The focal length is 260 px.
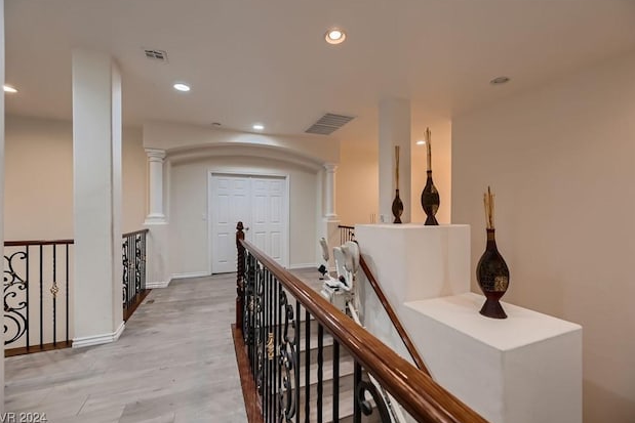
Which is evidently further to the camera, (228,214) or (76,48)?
(228,214)

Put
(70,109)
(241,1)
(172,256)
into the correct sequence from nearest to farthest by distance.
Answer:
(241,1)
(70,109)
(172,256)

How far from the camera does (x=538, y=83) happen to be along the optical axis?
304 cm

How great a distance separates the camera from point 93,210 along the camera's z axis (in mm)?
2348

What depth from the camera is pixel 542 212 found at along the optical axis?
314 cm

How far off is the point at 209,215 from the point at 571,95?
541 cm

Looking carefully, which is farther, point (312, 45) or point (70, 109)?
point (70, 109)

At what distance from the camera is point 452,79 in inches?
116

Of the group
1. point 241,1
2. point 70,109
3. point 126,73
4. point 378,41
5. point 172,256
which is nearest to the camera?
point 241,1

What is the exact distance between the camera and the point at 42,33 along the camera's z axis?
2.13 m

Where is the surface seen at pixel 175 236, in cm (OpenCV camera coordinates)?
(-256, 45, 479)

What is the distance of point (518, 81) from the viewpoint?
300 centimetres

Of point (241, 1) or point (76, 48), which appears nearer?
point (241, 1)

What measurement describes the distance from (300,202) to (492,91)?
3.76 meters

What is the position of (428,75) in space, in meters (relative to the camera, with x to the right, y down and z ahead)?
(1.19, -1.46, 2.85)

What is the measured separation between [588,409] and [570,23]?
370 centimetres

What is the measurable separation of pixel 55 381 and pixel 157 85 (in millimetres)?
2859

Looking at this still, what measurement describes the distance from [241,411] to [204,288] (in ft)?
9.33

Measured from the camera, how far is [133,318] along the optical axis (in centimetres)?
295

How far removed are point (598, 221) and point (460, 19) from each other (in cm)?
246

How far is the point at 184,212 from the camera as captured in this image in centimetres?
485

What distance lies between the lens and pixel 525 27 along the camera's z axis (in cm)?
211

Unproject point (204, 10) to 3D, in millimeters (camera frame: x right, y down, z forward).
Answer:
(-820, -1461, 1924)
